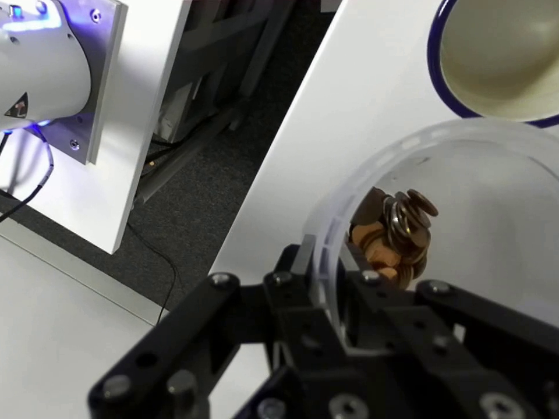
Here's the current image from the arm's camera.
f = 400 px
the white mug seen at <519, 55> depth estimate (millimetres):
275
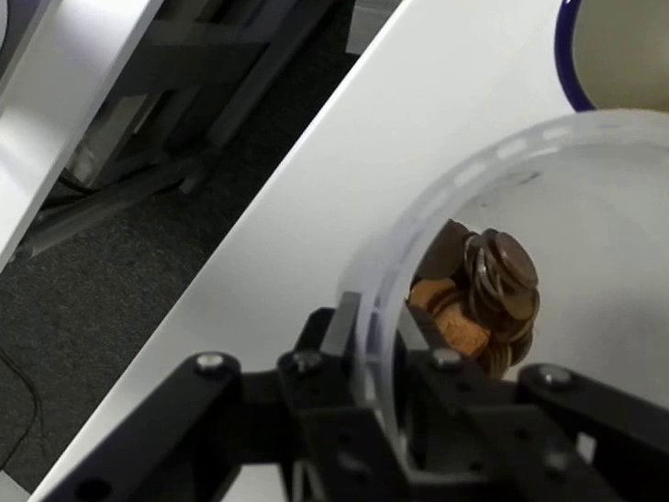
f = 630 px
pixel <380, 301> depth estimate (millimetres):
159
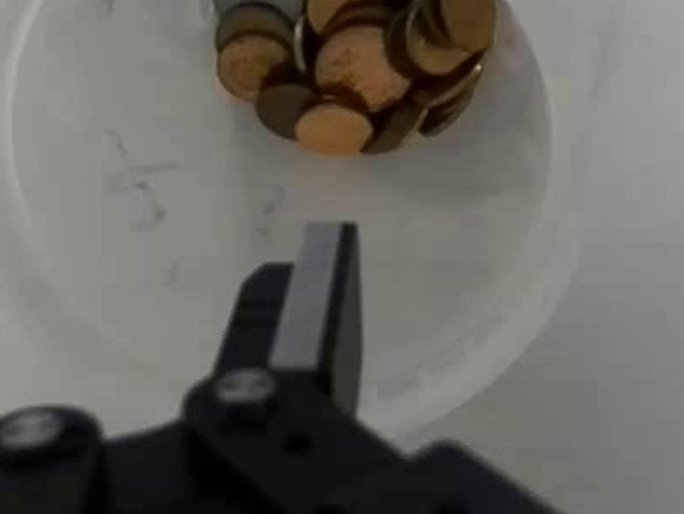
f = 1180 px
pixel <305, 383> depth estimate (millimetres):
122
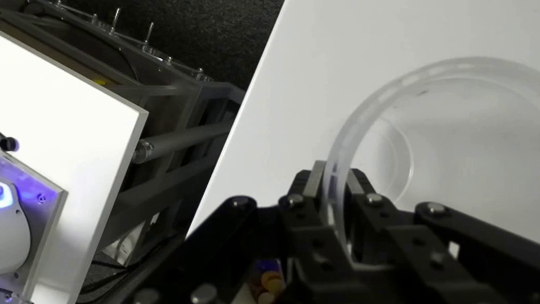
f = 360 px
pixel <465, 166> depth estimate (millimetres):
266
